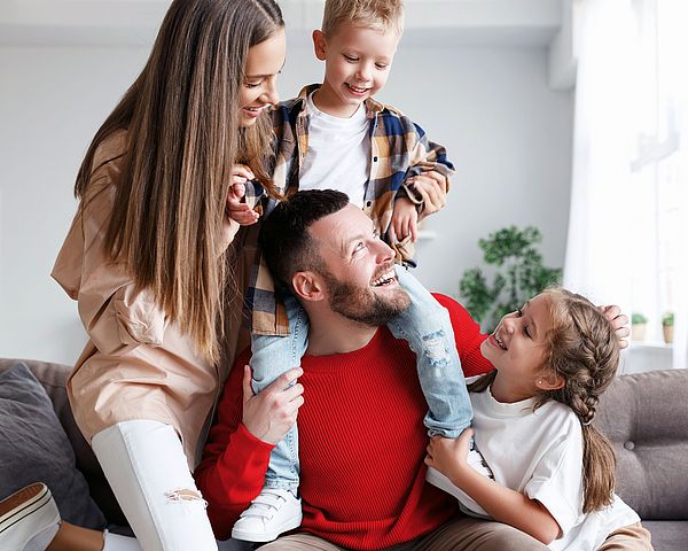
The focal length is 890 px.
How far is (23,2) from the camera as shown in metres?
6.14

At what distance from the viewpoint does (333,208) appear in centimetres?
214

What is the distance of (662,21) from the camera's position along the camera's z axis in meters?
4.28

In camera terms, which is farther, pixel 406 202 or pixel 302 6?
pixel 302 6

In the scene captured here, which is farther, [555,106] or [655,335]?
[555,106]

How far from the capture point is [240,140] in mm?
2082

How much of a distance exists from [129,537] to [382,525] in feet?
2.03

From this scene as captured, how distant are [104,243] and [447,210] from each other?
15.6 feet

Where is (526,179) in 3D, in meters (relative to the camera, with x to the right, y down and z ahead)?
(1.33, -0.69, 6.44)

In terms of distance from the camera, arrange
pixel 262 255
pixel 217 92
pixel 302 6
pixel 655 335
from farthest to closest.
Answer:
pixel 302 6
pixel 655 335
pixel 262 255
pixel 217 92

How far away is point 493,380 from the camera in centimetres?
212

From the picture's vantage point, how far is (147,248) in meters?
1.85

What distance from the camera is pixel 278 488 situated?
6.87 feet

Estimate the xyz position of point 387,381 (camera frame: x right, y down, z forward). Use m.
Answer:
(0.10, 0.26, 2.15)

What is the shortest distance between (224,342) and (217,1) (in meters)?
0.84

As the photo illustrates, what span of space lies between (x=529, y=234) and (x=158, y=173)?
4.69 m

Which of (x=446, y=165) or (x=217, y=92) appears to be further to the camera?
(x=446, y=165)

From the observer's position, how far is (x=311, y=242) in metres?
2.13

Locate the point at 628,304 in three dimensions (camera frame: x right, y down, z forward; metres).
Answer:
(1.55, 0.16, 4.83)

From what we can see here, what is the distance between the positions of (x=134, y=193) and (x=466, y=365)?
931 millimetres

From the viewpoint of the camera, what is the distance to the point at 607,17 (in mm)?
5043

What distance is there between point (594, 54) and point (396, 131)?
321 cm

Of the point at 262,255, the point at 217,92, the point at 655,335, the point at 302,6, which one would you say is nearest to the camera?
the point at 217,92
